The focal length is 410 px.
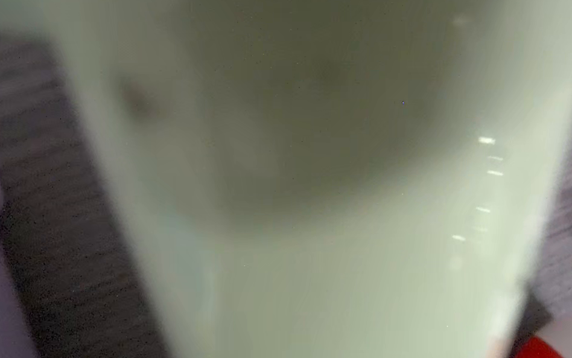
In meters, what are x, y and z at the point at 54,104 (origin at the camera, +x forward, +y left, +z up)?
(0.086, 0.044, 0.014)

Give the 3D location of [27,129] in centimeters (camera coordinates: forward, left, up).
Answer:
(8.6, 4.9, 0.9)

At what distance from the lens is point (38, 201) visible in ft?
0.29

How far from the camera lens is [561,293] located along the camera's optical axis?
109 millimetres

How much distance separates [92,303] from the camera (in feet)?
0.31

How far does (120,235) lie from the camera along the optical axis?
9.2 cm

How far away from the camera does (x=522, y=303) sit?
0.352 feet

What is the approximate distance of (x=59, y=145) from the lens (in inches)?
3.43

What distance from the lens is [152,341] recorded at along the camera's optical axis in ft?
0.32

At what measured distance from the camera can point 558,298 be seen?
0.11 m

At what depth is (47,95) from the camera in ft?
0.28

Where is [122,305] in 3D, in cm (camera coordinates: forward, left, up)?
(9.4, 3.5, -2.6)
